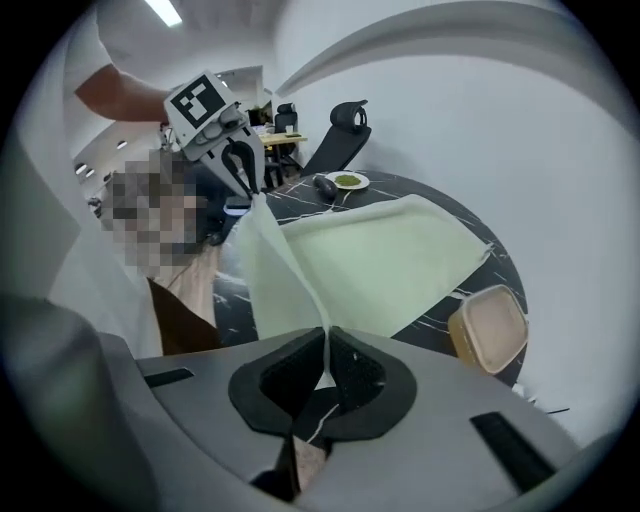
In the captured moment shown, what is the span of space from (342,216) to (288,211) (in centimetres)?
14.0

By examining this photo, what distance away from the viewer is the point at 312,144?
1.776 metres

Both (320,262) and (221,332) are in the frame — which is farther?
(320,262)

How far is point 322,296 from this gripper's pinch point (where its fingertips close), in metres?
0.116

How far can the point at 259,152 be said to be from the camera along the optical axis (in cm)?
20.3

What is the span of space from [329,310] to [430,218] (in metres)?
0.376

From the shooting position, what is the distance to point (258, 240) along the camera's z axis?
285 mm

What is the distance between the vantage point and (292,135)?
4.356 feet

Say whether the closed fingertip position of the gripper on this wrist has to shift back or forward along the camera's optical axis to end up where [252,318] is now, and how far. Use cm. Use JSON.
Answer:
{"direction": "forward", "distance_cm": 9.1}

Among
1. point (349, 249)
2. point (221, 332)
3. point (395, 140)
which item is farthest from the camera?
point (395, 140)

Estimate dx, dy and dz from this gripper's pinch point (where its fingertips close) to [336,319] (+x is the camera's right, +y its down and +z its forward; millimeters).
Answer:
(21, 39, 93)

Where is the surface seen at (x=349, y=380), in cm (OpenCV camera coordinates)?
(1.3, 7.4, 7.2)

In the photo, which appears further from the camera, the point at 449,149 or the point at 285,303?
the point at 449,149

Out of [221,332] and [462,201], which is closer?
[221,332]

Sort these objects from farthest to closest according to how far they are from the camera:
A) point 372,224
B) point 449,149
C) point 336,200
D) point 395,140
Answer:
point 395,140 → point 449,149 → point 336,200 → point 372,224

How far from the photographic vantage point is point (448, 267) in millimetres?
260

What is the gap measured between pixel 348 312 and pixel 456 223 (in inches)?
16.80

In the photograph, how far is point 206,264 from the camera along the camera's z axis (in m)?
1.096

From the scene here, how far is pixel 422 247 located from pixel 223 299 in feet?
1.300

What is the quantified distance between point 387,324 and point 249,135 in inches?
13.75

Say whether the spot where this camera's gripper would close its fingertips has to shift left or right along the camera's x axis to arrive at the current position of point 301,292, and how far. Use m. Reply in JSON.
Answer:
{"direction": "left", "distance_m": 0.030}

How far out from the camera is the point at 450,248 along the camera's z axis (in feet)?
0.967

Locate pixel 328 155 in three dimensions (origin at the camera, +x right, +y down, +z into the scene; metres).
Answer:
(0.012, -0.549, 0.756)

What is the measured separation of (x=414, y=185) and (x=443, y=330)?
540 millimetres

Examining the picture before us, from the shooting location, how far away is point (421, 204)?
1.374ft

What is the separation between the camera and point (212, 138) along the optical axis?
0.478ft

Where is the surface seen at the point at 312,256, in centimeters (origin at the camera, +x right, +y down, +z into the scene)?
(-2.5, 0.5, 27.4)
